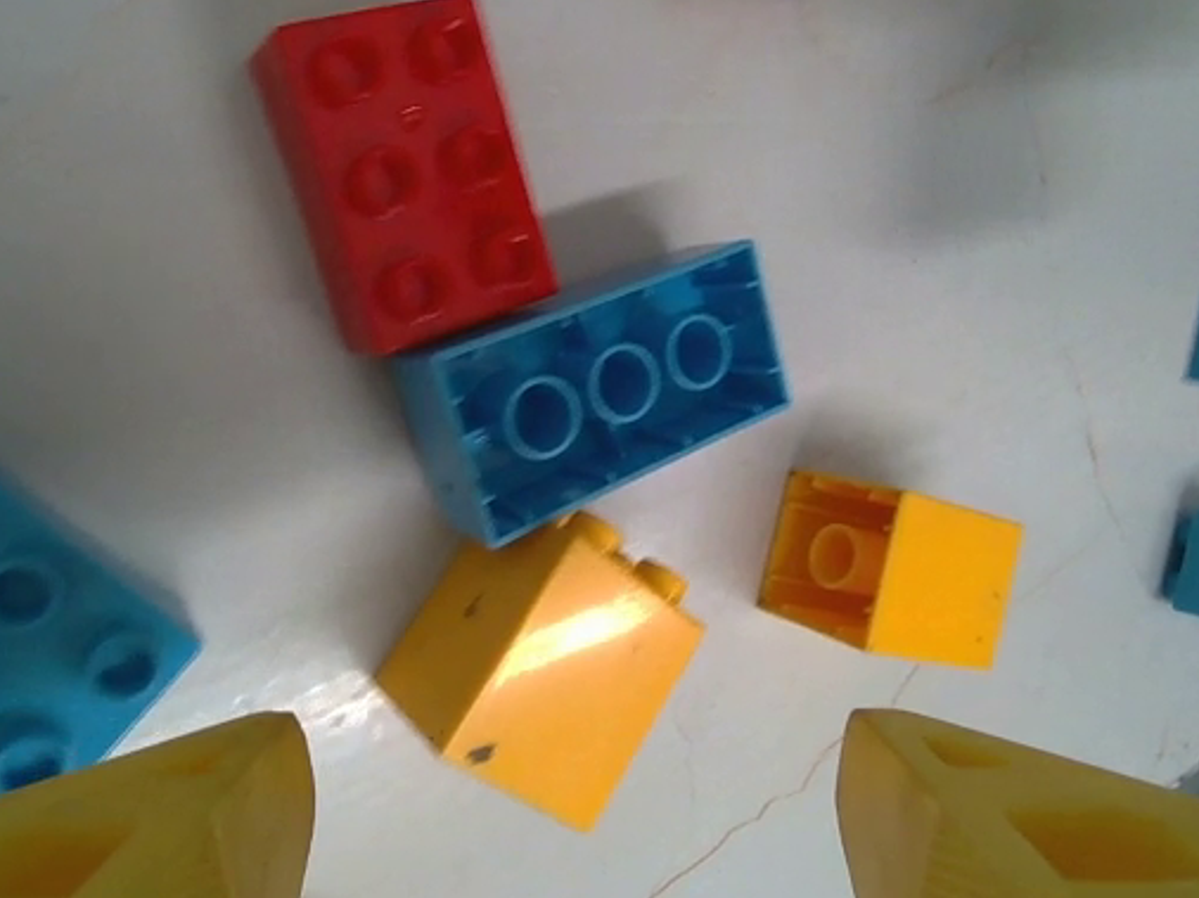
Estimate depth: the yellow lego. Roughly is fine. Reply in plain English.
14 cm, roughly.
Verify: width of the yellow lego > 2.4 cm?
Yes.
